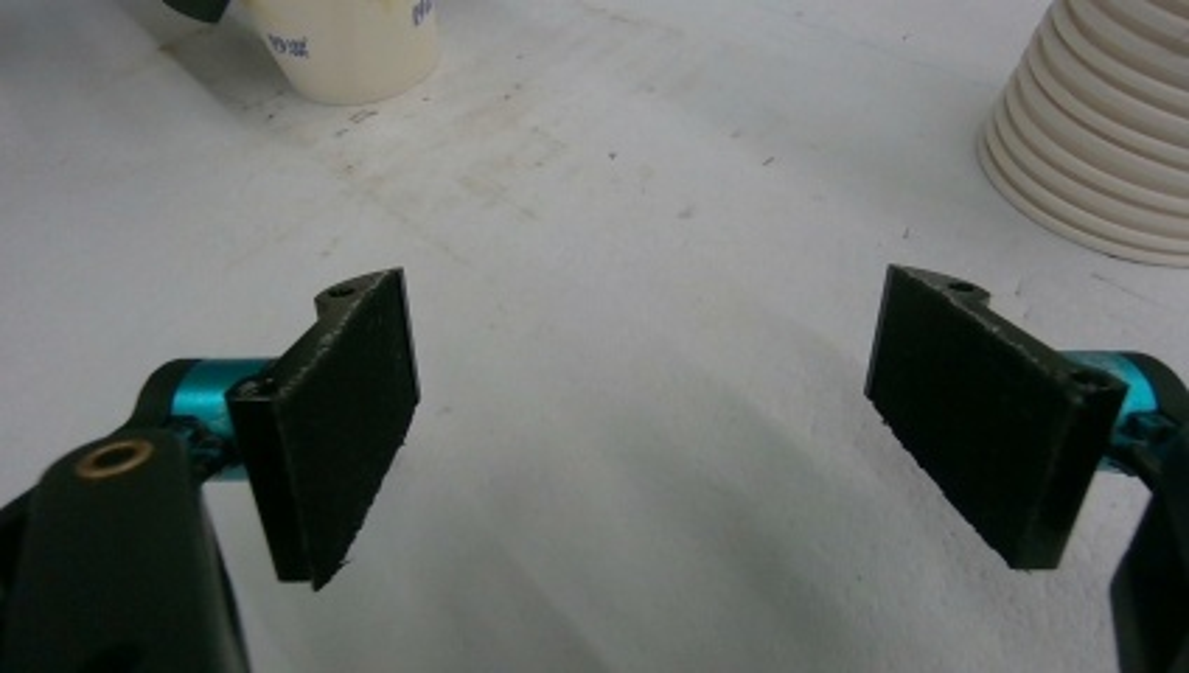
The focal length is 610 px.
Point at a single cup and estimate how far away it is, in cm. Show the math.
Position in the image: (357, 49)
Opposite edges: (270, 53), (438, 53)
Apparent size = 438 - 270 = 168 px
Real size ≈ 5.2 cm
Distance from the camera = focal length · real size / apparent size = 610 · 5.2 / 168 = 18.9 cm
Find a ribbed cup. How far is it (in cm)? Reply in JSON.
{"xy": [1095, 127], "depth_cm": 13.7}
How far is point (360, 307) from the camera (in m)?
0.083
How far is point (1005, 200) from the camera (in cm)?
15.7
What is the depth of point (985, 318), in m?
0.081
